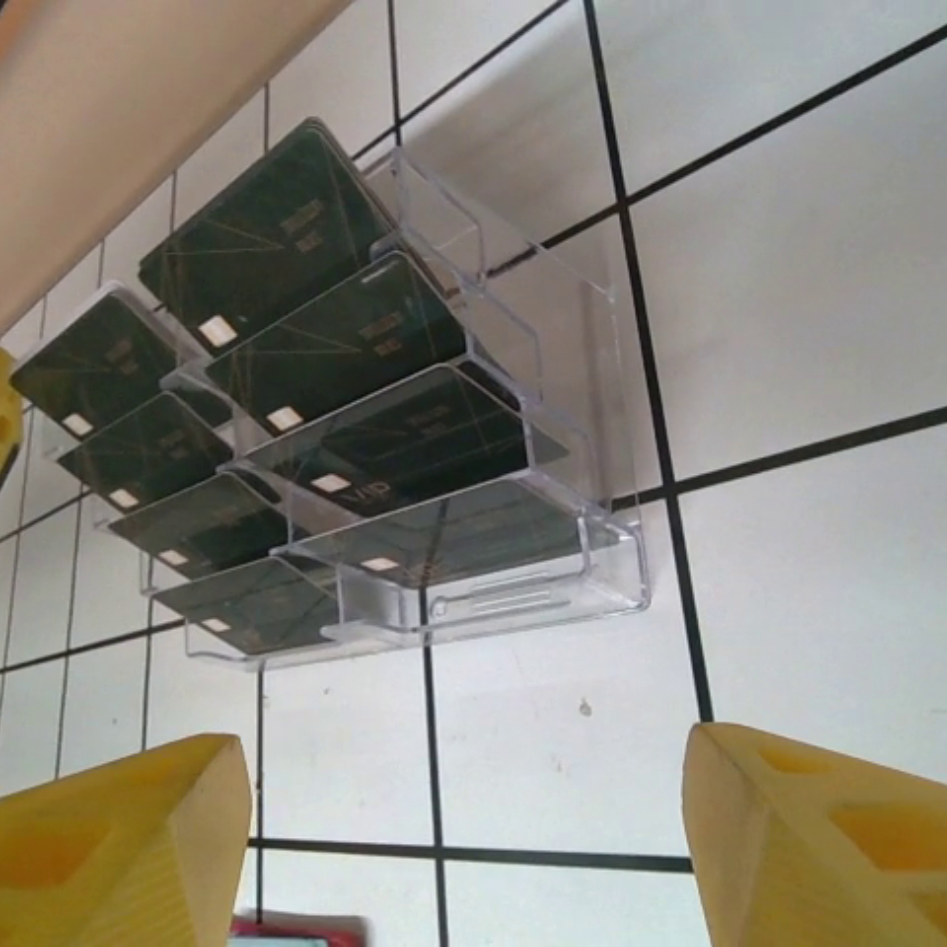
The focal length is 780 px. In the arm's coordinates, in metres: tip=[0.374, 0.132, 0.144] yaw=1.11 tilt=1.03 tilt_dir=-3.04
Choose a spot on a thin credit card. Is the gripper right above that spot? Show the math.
Thin credit card: at (294, 225)
Spot straight below the gripper: (828, 758)
Gap right in the image ~ -0.076 m
Gap up in the image ~ 0.133 m
Image right, in the arm's axes = (cos(yaw), sin(yaw)) = (cos(1.11), sin(1.11)) = (0.445, 0.896)
Image up, in the arm's axes = (-sin(yaw), cos(yaw)) = (-0.896, 0.445)
Move = gap right * image right + gap up * image up = -0.076 * (0.445, 0.896) + 0.133 * (-0.896, 0.445) = (-0.153, -0.009) m
Target = tip + move = (0.374, 0.132) + (-0.153, -0.009) = (0.221, 0.123) m
Distance to move = sqrt((-0.153)**2 + (-0.009)**2) = 0.153 m
Lined up (within 0.02 m)? 0.153 >= 0.02, so no
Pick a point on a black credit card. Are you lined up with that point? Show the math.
Black credit card: at (377, 326)
Spot straight below the gripper: (828, 758)
Gap right in the image ~ -0.066 m
Gap up in the image ~ 0.108 m
Image right, in the arm's axes = (cos(yaw), sin(yaw)) = (cos(1.11), sin(1.11)) = (0.445, 0.896)
Image up, in the arm's axes = (-sin(yaw), cos(yaw)) = (-0.896, 0.445)
Move = gap right * image right + gap up * image up = -0.066 * (0.445, 0.896) + 0.108 * (-0.896, 0.445) = (-0.126, -0.011) m
Target = tip + move = (0.374, 0.132) + (-0.126, -0.011) = (0.248, 0.121) m
Distance to move = sqrt((-0.126)**2 + (-0.011)**2) = 0.126 m
Lined up (within 0.02 m)? 0.126 >= 0.02, so no
